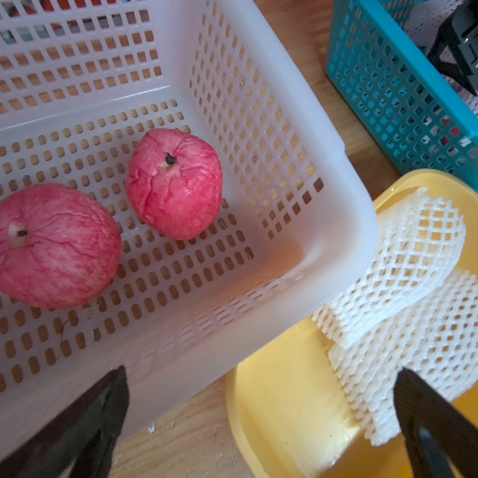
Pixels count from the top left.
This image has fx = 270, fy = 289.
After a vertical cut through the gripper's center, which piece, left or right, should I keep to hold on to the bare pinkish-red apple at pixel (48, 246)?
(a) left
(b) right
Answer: (a) left
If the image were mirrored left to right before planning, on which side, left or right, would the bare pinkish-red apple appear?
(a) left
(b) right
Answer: (b) right
